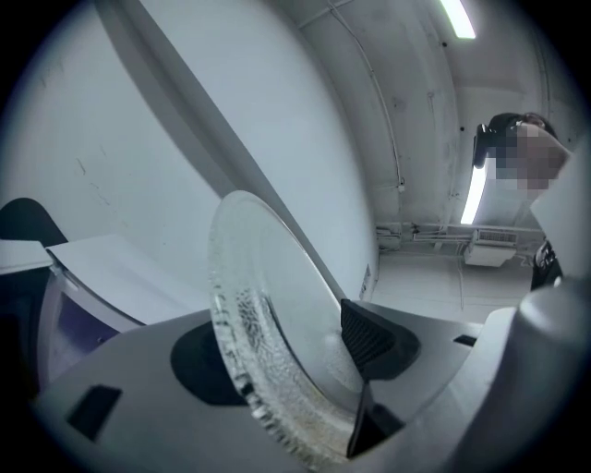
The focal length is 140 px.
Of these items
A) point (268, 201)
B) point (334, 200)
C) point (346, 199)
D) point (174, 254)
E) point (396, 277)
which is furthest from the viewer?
point (396, 277)

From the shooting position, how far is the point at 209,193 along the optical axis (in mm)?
531

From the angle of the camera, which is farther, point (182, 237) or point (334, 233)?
point (334, 233)

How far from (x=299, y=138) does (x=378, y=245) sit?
9.062 ft

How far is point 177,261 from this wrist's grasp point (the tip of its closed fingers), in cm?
58.2

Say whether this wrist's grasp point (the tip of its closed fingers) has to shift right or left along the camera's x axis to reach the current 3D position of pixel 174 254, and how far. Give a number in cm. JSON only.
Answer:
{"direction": "left", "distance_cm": 48.8}

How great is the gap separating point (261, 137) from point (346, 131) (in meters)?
1.347

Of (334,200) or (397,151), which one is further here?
(397,151)

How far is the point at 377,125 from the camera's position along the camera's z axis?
1.298 meters

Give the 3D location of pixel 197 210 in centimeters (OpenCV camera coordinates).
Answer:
(-42.1, -10.2, 49.6)

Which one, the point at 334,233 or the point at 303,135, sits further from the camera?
the point at 334,233

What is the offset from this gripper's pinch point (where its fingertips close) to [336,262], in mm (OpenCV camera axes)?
(302, 179, 1014)

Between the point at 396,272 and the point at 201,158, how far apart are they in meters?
3.381

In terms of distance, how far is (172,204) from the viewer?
41.8 cm

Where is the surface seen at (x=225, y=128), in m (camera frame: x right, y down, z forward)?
(-0.294, -0.425, 0.440)

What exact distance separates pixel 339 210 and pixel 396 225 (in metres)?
1.770

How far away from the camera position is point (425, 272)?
85.82 inches

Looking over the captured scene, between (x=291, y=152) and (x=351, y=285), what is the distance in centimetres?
144.0

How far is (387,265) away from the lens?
272.0cm

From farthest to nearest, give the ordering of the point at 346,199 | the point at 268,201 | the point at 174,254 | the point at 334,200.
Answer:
the point at 346,199, the point at 334,200, the point at 268,201, the point at 174,254

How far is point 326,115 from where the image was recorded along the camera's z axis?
1.005 m

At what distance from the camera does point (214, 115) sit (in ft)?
1.323

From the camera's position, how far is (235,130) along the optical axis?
439 mm

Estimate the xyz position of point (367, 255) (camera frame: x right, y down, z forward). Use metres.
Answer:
(1.064, 0.319, 2.020)

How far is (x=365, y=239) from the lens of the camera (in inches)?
72.65

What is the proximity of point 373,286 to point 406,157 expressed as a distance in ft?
7.645

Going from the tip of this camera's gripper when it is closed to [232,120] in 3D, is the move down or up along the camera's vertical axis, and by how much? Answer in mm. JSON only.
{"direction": "up", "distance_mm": 502}
